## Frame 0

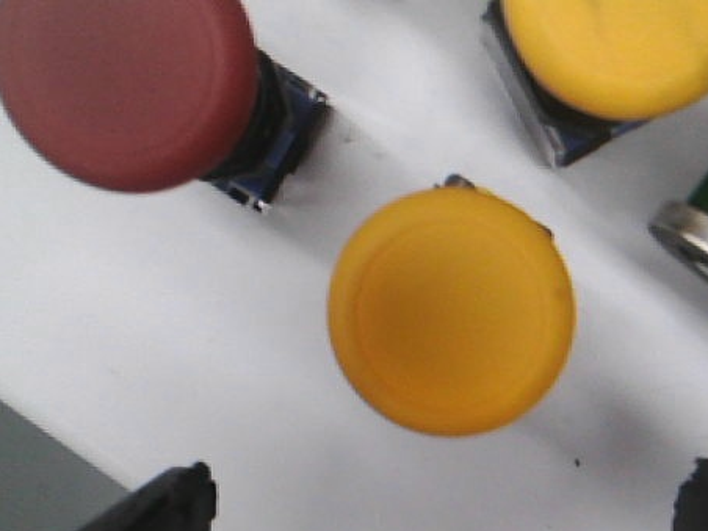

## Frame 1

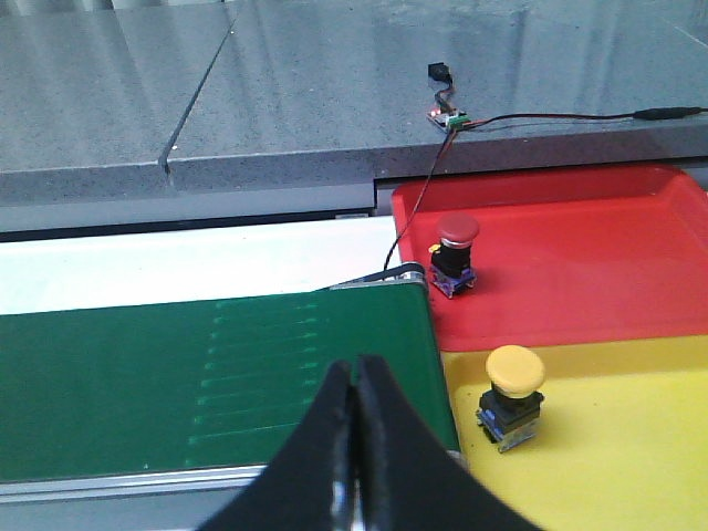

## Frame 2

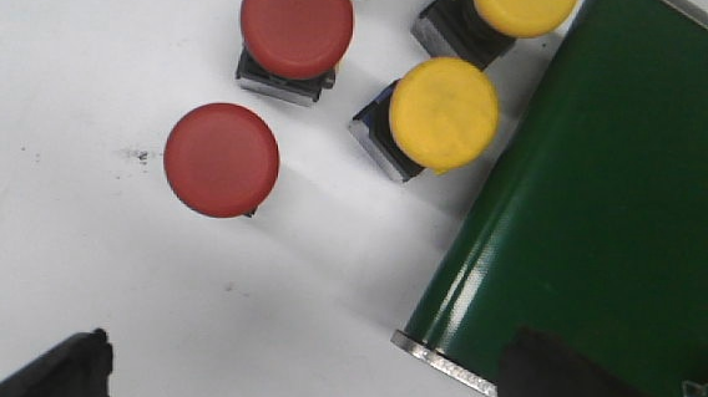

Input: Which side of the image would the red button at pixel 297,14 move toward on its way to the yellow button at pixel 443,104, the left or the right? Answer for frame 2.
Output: right
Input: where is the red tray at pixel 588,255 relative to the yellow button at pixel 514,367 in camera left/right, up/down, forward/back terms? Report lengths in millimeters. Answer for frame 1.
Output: 130 right, then 74 up, then 191 forward
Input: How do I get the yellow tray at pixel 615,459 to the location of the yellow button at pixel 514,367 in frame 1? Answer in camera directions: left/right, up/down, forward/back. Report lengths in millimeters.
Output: 76 left, then 69 up, then 23 back
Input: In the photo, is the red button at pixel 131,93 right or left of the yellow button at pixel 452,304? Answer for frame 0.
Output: left
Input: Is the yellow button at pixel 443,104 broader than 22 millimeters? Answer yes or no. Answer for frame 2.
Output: yes
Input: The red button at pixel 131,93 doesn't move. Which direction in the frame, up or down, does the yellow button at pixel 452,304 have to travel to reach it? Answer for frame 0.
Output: up
